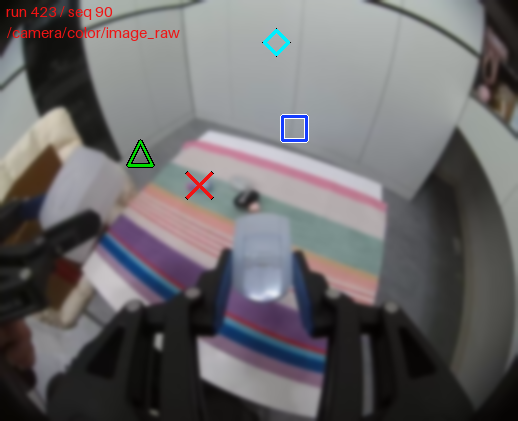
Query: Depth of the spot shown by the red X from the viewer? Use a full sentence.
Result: Along the camera's viewing axis, the spot shown by the red X is 418 millimeters out.
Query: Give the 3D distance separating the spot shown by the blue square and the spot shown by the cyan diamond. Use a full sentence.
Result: The actual distance between the spot shown by the blue square and the spot shown by the cyan diamond is close to 556 millimeters.
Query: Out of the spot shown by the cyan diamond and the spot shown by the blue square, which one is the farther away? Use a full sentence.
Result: From the camera's viewpoint, the farther of the spot shown by the cyan diamond and the spot shown by the blue square is the spot shown by the blue square.
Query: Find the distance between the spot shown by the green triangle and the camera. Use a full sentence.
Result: The z-distance from the camera to the spot shown by the green triangle is 1250 millimeters.
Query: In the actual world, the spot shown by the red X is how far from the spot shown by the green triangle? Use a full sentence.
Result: The actual distance between the spot shown by the red X and the spot shown by the green triangle is close to 1164 millimeters.
